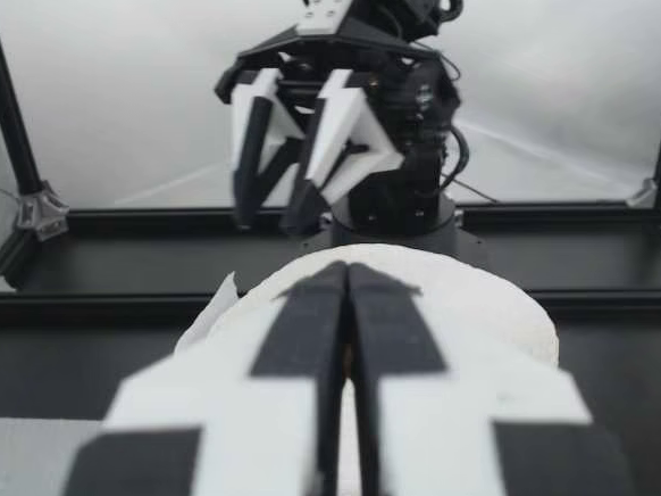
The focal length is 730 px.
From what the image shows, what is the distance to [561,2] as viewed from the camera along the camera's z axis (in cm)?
67.2

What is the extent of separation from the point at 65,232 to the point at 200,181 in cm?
14.3

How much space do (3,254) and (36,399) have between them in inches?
7.54

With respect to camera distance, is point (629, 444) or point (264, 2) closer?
point (629, 444)

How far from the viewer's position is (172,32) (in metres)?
0.681

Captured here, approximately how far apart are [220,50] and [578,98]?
358mm

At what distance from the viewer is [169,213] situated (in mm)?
727

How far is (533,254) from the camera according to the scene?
669 millimetres

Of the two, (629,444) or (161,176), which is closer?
(629,444)

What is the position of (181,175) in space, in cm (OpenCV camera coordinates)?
(-15.6, -7.5, 76.2)

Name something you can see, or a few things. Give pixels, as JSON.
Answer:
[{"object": "roll", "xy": [445, 308]}]

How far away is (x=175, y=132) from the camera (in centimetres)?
73.7

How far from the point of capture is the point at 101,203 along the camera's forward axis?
0.770 metres

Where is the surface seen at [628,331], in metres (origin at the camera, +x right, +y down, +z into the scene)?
(0.240, 0.068, 0.577)

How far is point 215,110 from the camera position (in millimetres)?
725

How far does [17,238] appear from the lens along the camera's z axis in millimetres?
703

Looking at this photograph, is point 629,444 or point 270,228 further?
point 270,228

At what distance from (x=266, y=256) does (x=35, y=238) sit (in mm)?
229
